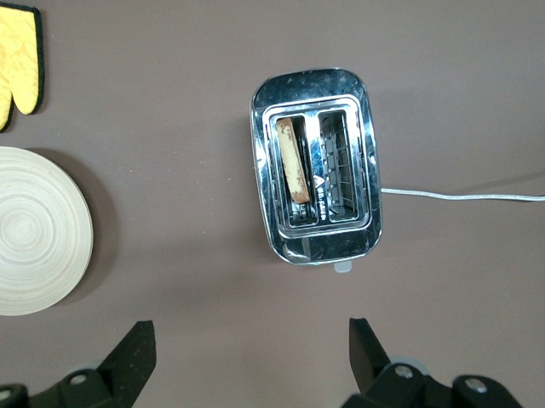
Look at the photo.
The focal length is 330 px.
alignment offset from the gripper's centerline to the toaster @ <315, 188>: Right 65 millimeters / up 52 millimeters
wrist frame vert delta from the tool axis to the bread @ <292, 159>: Up 87 millimeters
the bread @ <292, 159> along-axis offset from the gripper tips: 234 millimeters
gripper advance to level with the toaster @ <315, 188>: 260 millimeters
